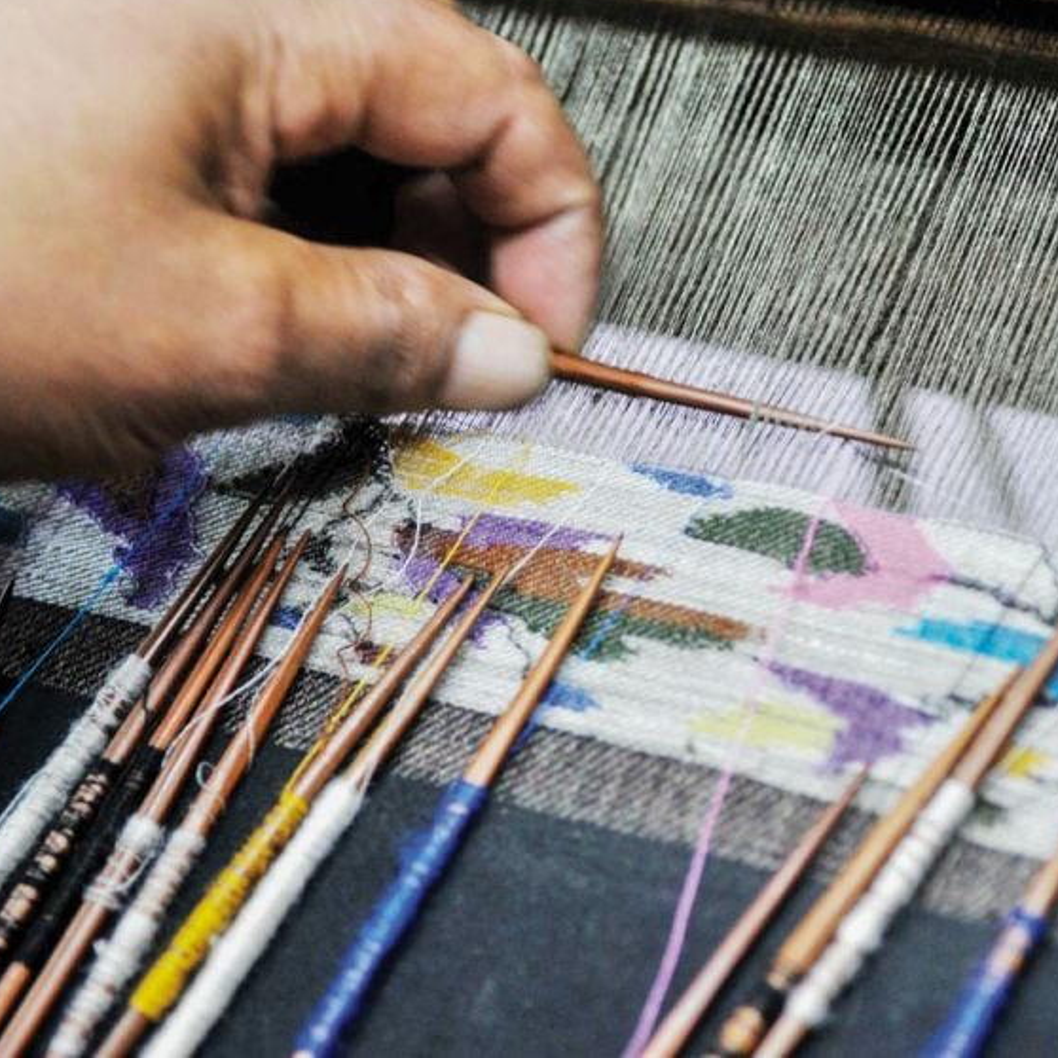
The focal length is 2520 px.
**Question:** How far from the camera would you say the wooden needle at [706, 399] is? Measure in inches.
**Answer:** That's 16.4 inches.

